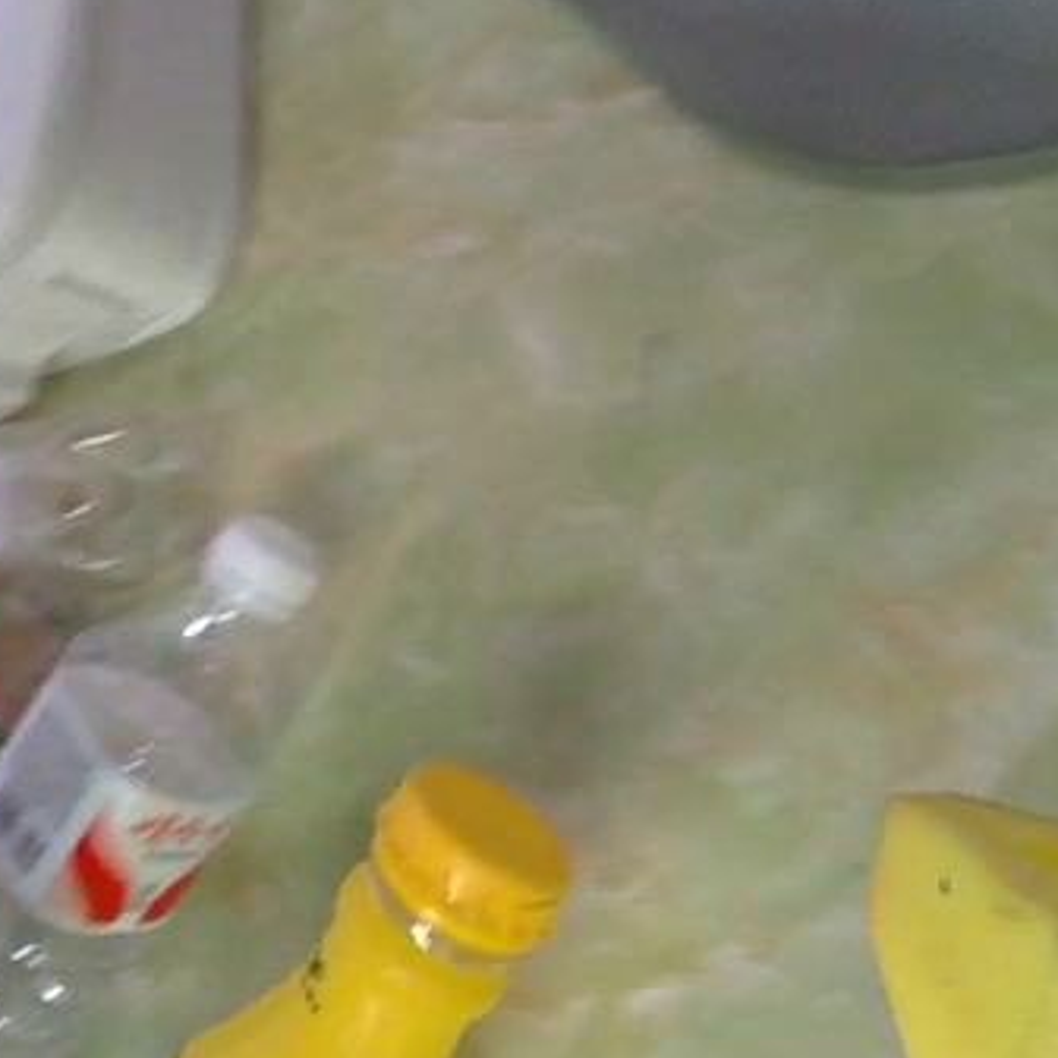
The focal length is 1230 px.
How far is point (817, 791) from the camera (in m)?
0.28
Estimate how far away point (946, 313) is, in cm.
29.4
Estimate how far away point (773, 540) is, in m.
0.30
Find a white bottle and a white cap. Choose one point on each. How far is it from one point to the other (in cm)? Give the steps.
White bottle: at (121, 779), depth ≈ 33.7 cm
White cap: at (262, 565), depth ≈ 34.9 cm
Offset across the image ≈ 6.9 cm
Depth offset = 34.9 − 33.7 = 1.2 cm
Straight-line distance = √(offset across the image² + depth offset²) = √(6.9² + 1.2²) = 7.0 cm
